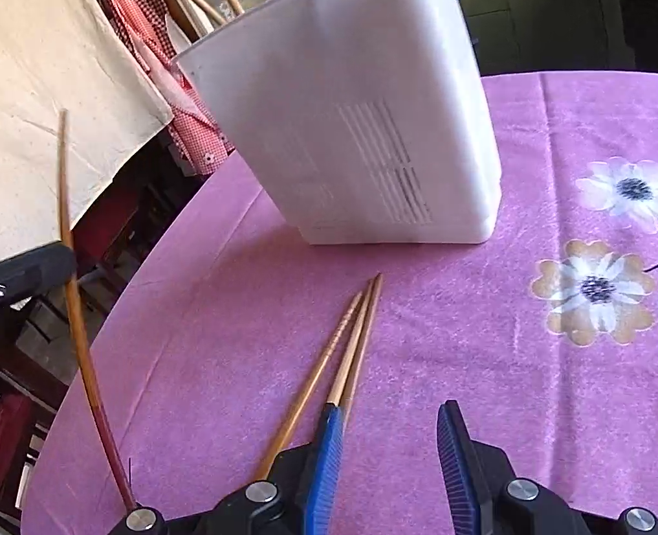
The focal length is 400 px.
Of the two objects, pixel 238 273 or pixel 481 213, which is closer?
pixel 481 213

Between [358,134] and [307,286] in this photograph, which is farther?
[307,286]

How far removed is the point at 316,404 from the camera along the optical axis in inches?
7.42

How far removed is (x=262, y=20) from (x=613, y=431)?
0.724 feet

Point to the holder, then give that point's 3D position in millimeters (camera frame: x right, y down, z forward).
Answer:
(361, 101), at (13, -74, 167)

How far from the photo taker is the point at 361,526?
0.446 feet

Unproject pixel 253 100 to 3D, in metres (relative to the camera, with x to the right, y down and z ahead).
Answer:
(-0.040, -0.086, 0.190)

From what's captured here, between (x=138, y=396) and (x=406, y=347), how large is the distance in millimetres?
206

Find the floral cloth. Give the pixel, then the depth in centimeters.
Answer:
[646,295], 14.1 centimeters

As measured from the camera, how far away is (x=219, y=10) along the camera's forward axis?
1.127 meters

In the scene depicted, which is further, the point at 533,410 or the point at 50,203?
the point at 50,203

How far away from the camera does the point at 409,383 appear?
17.3 cm

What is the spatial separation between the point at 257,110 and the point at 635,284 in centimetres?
20.6

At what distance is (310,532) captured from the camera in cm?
6.5

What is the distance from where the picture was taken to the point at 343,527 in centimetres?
13.9

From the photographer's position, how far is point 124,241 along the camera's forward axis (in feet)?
5.524

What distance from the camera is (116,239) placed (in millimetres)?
1641

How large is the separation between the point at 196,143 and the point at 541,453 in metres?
1.239

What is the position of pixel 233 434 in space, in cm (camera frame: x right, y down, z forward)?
(-5.4, 8.8, 19.9)
